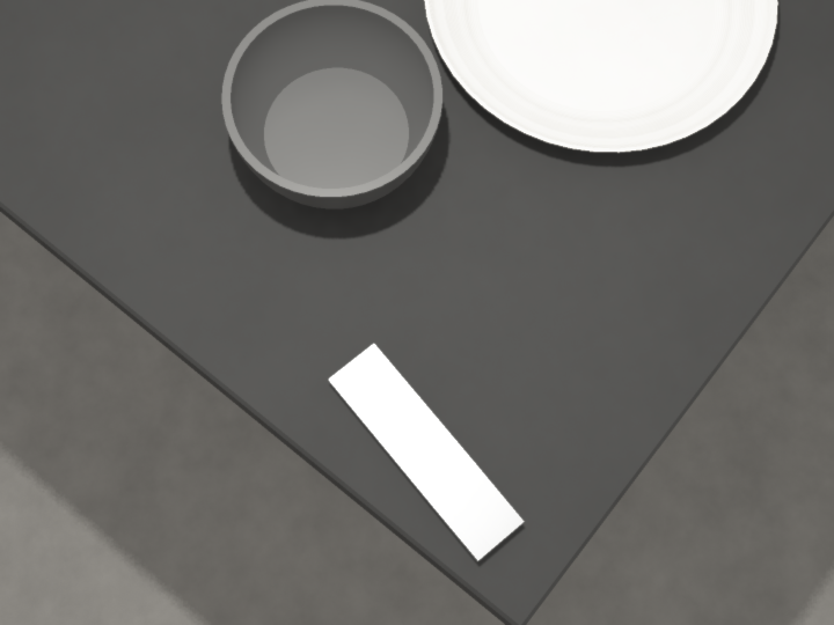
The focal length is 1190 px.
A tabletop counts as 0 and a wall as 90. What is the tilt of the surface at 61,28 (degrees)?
About 0°
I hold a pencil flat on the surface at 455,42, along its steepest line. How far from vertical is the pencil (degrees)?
About 64°
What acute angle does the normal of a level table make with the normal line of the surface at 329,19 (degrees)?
About 81°
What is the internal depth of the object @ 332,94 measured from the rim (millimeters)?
About 46 mm
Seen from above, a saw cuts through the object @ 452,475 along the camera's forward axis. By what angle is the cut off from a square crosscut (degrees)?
About 50°
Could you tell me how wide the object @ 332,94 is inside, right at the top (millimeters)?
About 107 mm
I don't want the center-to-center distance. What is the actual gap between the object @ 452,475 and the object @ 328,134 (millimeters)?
About 74 mm
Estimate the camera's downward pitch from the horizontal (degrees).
About 73°
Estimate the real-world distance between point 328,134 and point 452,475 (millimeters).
About 204 mm
